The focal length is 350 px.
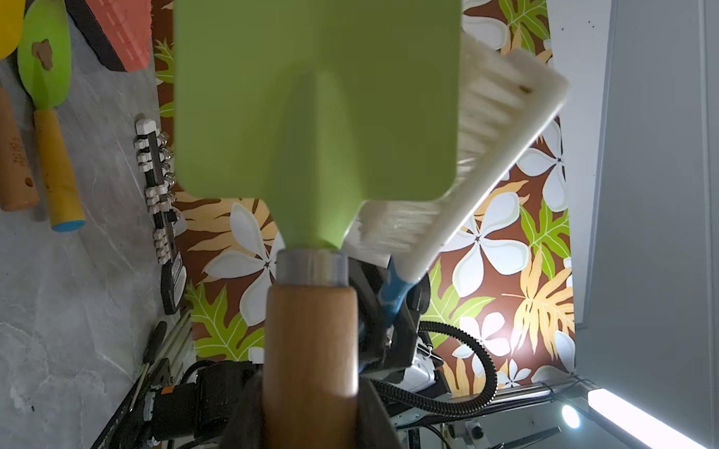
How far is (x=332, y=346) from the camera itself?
0.07m

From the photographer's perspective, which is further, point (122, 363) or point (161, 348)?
point (161, 348)

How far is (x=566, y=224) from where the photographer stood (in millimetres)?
960

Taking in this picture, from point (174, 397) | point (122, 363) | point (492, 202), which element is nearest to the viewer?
point (122, 363)

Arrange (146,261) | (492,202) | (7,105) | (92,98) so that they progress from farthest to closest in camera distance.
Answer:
(492,202), (146,261), (92,98), (7,105)

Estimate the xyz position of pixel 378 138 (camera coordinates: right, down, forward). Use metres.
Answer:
(0.004, -0.020, 0.087)

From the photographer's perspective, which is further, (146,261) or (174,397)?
(146,261)

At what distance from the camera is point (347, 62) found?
0.09 meters

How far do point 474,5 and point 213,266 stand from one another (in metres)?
0.85

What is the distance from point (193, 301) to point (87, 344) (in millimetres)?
432

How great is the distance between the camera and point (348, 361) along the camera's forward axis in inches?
3.06

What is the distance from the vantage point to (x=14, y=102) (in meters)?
0.24

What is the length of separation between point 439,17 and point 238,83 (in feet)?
0.17

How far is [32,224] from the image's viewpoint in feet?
0.84

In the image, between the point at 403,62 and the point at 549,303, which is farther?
the point at 549,303

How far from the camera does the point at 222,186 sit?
0.08 m

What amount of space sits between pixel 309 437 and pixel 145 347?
53.0 cm

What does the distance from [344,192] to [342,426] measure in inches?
1.86

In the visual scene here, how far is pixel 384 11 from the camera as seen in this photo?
8.4cm

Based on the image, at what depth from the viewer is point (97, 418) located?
0.34 metres

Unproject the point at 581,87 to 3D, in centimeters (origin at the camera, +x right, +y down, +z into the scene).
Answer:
(62.7, -37.4, 110.2)

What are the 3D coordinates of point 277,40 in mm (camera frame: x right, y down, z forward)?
(-20, -42, 81)

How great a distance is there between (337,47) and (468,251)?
2.832 feet
